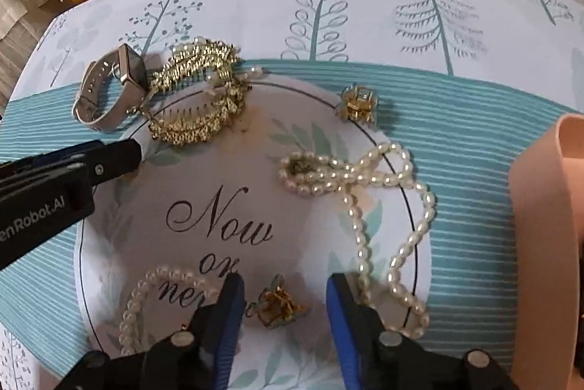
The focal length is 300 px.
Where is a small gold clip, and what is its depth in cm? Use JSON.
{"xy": [278, 307], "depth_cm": 12.4}
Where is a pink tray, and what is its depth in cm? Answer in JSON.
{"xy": [544, 209], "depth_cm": 9.2}
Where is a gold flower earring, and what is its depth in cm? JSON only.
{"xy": [358, 103], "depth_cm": 13.3}
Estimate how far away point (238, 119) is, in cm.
16.0
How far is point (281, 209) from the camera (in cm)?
14.3
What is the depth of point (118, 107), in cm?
16.1
